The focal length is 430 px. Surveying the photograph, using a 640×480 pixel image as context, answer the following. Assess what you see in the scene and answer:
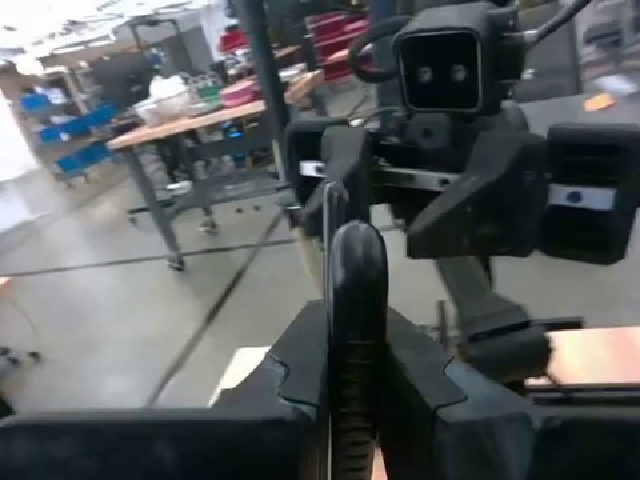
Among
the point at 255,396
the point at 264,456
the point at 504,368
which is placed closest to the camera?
the point at 264,456

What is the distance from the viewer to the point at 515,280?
2109mm

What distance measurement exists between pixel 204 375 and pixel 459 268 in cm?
188.8

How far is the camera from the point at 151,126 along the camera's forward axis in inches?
113.70

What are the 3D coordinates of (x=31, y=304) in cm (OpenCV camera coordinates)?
(-231.4, 51.8, 336.9)

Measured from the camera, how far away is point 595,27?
4.075m

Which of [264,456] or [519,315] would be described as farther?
[519,315]

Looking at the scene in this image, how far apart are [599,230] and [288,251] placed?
9.428ft

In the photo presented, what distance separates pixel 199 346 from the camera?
2341 mm

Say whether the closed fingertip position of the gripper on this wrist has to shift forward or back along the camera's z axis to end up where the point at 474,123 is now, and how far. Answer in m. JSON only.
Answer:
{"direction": "forward", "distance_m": 0.118}

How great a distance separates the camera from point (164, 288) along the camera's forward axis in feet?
10.036

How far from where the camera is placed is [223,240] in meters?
3.539

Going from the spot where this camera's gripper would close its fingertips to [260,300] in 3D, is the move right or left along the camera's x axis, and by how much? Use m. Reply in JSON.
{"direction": "left", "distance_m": 0.364}

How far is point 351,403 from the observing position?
0.262 feet

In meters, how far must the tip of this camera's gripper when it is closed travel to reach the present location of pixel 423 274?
2.348

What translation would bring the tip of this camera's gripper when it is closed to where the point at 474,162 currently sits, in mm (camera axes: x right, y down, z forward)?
(61, -55, 85)

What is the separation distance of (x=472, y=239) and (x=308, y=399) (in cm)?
13.5

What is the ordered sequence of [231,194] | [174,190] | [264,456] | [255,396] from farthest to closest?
1. [174,190]
2. [231,194]
3. [255,396]
4. [264,456]

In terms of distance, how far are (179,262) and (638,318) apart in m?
2.833

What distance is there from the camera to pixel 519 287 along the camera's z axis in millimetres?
2057

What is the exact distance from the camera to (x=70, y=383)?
2.355 m

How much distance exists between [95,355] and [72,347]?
10.36 inches

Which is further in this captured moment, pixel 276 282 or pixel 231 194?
pixel 231 194

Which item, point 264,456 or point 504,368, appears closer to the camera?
point 264,456

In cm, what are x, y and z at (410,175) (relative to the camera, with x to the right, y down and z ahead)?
(4.8, -3.5, 23.5)

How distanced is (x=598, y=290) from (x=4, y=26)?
5162 mm

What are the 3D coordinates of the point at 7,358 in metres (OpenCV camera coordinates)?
(-2.023, 0.763, 2.707)
